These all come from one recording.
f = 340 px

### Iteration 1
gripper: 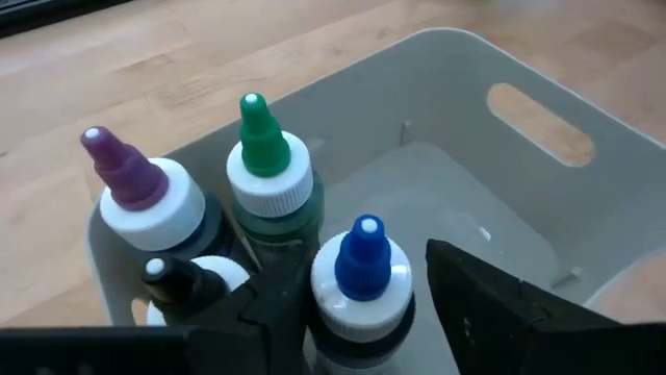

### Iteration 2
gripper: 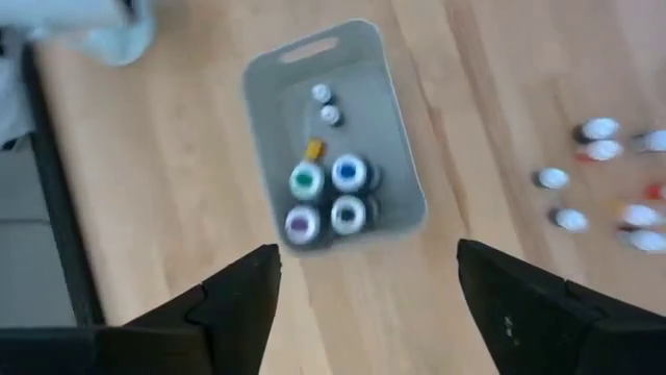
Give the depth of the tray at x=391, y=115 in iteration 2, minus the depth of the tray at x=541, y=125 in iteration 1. 4.3 inches.
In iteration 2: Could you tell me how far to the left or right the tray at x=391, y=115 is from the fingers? Right by 1.9 inches.
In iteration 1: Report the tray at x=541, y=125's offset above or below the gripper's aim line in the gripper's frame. Up by 0.7 inches.
